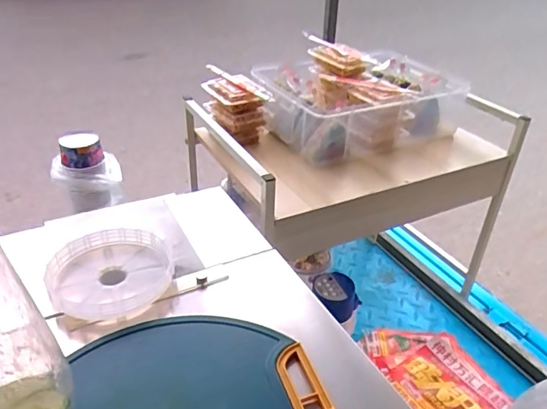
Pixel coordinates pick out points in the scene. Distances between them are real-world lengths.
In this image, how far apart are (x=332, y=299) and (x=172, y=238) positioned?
0.26 metres

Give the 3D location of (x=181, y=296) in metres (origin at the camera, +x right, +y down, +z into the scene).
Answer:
(-0.095, 0.094, 0.484)

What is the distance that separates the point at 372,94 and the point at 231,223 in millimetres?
344

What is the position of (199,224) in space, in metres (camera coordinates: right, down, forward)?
(-0.107, 0.030, 0.687)

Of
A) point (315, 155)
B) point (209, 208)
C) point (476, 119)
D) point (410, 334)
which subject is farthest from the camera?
point (410, 334)

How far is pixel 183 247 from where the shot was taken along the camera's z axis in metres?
0.62

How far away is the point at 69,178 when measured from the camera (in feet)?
3.16

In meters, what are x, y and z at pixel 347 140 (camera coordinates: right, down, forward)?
(0.122, -0.107, 0.781)

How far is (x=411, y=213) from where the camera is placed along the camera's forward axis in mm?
793

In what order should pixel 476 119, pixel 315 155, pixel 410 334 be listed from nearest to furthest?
pixel 315 155
pixel 476 119
pixel 410 334

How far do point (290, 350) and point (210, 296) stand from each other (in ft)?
0.38

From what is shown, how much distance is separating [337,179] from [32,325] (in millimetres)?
553

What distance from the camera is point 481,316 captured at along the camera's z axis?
98.8 cm

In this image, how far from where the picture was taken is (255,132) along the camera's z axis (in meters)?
0.83

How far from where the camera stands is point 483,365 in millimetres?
897

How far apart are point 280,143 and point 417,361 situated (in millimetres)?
486

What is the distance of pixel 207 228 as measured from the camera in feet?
2.27

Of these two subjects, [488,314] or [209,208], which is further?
[488,314]

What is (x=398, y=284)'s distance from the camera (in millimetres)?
1073

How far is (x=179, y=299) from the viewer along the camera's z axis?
48.3 cm

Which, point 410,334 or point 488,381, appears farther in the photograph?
point 410,334

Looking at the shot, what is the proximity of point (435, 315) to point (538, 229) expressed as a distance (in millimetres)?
1358

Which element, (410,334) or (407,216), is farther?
(410,334)
